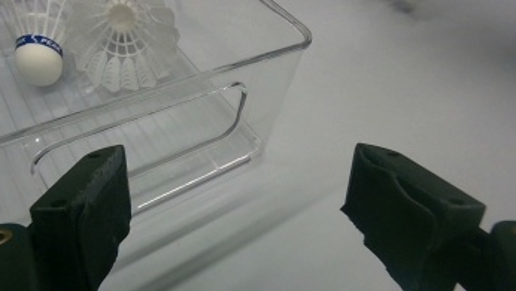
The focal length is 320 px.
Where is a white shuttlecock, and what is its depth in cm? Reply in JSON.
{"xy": [123, 35], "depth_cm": 22.5}
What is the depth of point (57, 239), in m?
0.071
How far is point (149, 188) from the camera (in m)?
0.174
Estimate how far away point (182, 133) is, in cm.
19.9
